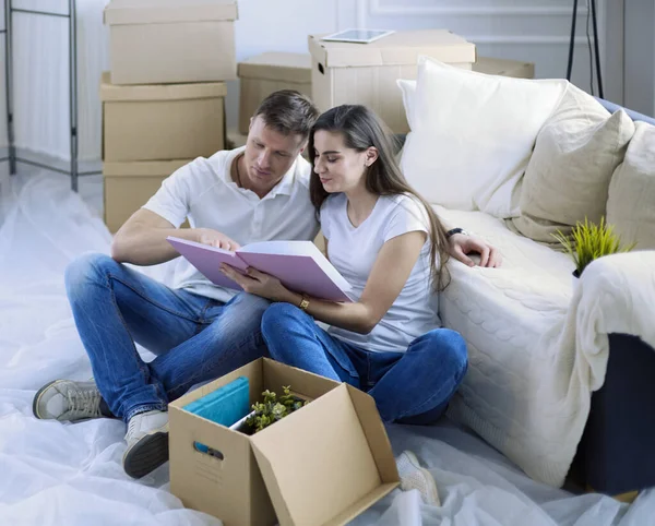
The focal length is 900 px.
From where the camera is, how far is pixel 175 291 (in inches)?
78.9

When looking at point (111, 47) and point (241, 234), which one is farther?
point (111, 47)

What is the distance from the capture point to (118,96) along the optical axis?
3316 millimetres

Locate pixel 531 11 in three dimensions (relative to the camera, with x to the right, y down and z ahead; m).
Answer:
(0.84, -1.04, 3.71)

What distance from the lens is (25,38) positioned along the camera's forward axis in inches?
154

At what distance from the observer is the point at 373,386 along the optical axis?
181cm

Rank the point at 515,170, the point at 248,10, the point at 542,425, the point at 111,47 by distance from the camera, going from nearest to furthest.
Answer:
the point at 542,425, the point at 515,170, the point at 111,47, the point at 248,10

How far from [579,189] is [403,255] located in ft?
1.65

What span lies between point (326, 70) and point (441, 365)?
1.35 m

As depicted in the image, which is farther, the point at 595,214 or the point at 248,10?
the point at 248,10

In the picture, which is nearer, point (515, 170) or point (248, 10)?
point (515, 170)

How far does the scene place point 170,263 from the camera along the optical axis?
299 centimetres

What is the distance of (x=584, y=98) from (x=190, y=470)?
1.41 m

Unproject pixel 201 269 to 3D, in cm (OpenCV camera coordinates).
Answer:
(-27, 1, 190)

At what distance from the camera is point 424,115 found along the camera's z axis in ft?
8.20

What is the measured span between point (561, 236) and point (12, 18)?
2.82m

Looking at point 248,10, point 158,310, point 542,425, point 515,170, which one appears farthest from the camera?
point 248,10

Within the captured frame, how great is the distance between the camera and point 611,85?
3.70 metres

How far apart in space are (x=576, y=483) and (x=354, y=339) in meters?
0.52

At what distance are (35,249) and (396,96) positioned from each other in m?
1.37

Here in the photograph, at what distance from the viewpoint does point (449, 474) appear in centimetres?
170

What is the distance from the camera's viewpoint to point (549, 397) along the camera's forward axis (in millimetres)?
1599

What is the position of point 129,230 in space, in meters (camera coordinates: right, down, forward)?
(-0.43, -0.07, 1.94)
